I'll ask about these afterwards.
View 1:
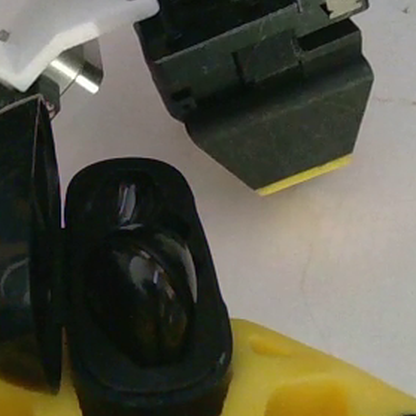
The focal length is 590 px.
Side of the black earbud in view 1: left.
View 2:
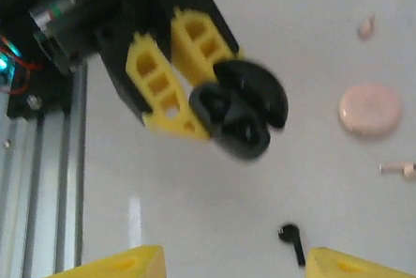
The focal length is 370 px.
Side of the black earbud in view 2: right.
